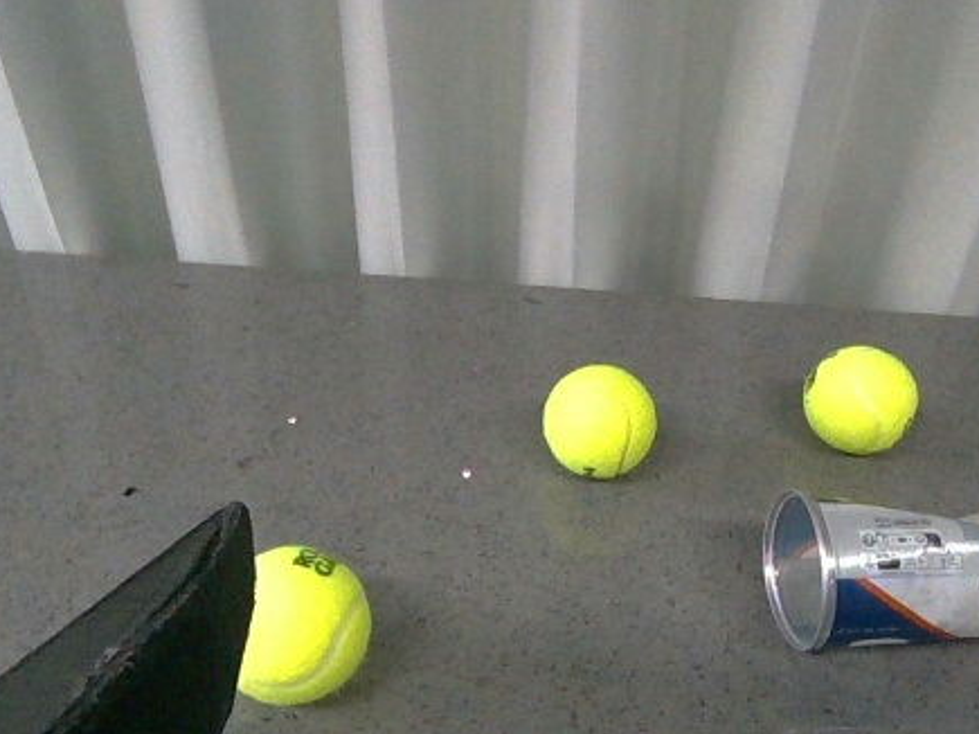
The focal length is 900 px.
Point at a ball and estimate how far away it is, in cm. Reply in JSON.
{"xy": [309, 633], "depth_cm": 36.8}
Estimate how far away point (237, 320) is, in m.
0.68
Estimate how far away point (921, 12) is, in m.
0.63
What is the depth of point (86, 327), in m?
0.66
